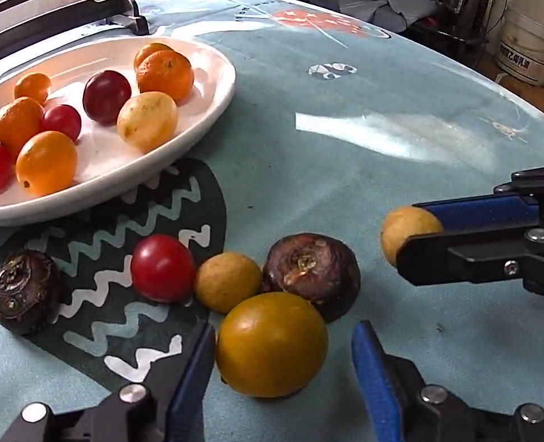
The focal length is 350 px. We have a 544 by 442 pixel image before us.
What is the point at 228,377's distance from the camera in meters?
0.11

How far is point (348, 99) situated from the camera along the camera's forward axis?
27.4 centimetres

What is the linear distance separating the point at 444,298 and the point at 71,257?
0.19 m

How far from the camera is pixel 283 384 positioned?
0.351 ft

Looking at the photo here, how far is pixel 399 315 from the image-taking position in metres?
0.15

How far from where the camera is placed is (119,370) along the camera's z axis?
0.411 ft

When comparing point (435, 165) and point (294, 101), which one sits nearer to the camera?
point (435, 165)

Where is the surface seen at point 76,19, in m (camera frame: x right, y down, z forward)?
(-0.291, -0.304, 0.392)

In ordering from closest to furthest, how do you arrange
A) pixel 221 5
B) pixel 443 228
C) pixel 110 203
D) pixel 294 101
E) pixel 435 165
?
1. pixel 443 228
2. pixel 110 203
3. pixel 435 165
4. pixel 294 101
5. pixel 221 5

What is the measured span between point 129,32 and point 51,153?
1.221 ft

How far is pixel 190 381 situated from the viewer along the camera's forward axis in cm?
8.6

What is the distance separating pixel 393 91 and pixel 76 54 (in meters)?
0.32

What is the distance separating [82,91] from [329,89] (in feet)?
0.75

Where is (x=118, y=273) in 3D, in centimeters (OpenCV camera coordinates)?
(-7.6, 2.5, 15.7)

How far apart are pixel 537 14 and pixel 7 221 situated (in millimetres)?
1530

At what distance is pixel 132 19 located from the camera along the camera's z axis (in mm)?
416

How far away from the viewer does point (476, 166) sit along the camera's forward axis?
0.732ft

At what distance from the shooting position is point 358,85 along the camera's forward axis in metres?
0.29

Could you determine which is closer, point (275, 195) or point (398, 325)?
point (398, 325)

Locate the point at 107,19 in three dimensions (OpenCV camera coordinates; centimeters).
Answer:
(-29.2, -35.9, 48.7)

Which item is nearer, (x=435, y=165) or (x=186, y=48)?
(x=435, y=165)

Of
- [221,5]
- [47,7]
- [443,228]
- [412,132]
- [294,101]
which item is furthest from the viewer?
[47,7]

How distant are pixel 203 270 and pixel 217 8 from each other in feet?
1.61
